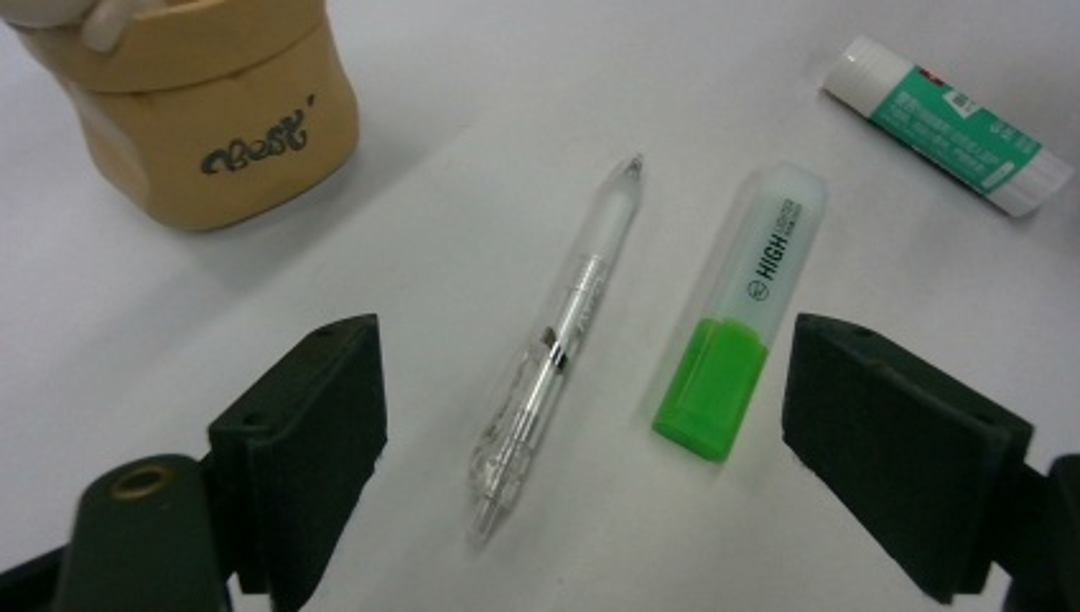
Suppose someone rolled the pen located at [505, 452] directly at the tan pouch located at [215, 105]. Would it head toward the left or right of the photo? Left
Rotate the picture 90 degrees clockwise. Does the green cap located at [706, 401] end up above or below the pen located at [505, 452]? Below
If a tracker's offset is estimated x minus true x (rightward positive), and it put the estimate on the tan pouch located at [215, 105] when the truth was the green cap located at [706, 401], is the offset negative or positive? Negative
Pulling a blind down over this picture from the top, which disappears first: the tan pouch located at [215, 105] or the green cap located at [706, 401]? The tan pouch
